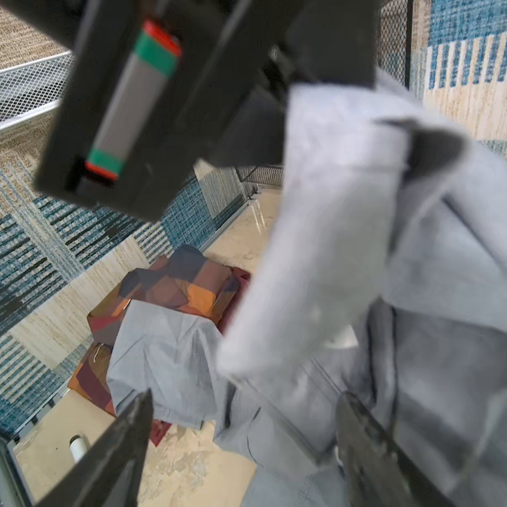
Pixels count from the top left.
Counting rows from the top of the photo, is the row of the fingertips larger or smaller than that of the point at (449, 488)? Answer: Smaller.
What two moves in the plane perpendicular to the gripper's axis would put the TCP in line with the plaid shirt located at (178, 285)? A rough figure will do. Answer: 107mm to the left, 178mm down.
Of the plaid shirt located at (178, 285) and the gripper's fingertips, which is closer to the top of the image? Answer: The plaid shirt located at (178, 285).
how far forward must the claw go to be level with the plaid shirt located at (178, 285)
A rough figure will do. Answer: 343mm.
